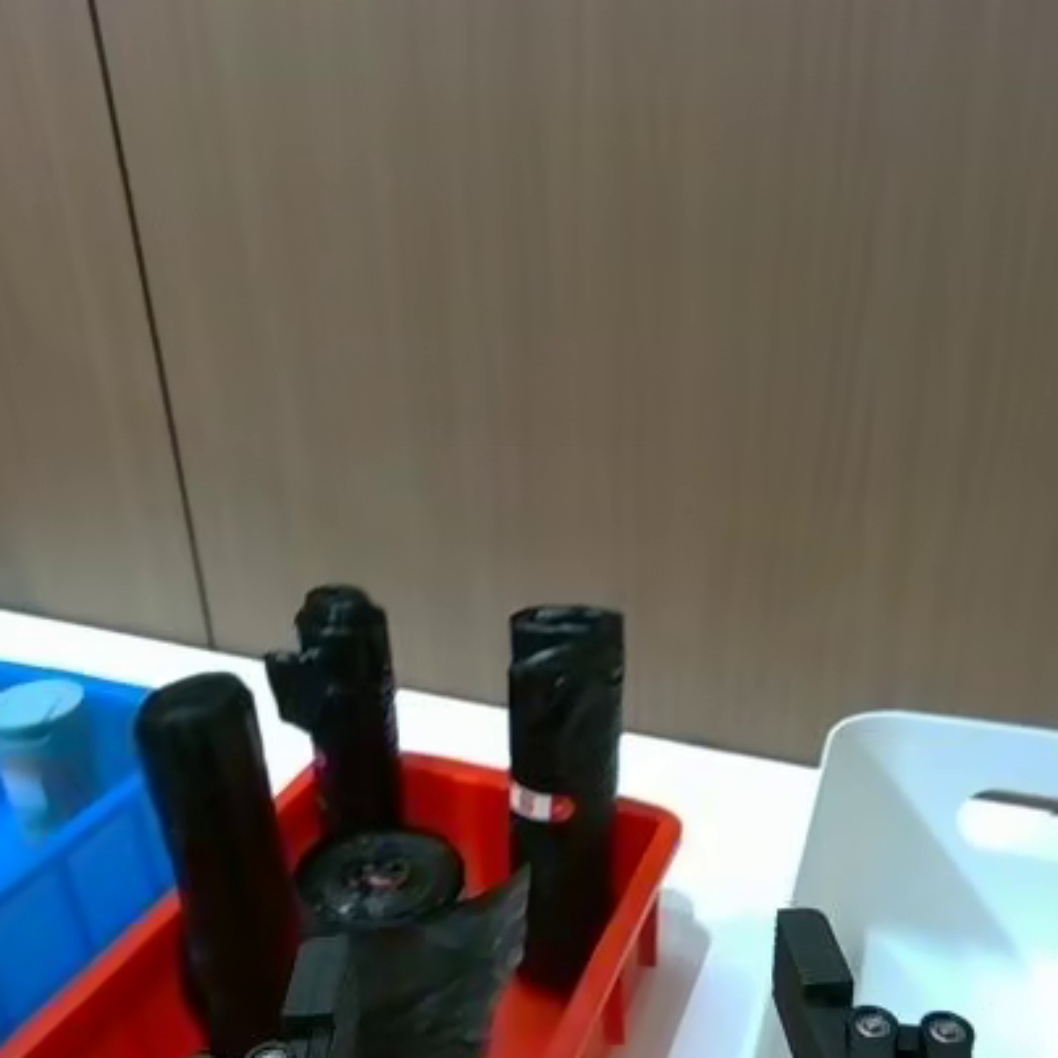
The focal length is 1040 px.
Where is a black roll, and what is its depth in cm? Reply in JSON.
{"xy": [565, 649], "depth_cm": 39.2}
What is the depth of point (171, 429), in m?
0.686
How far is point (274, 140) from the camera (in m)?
0.572
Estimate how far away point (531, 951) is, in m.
0.440
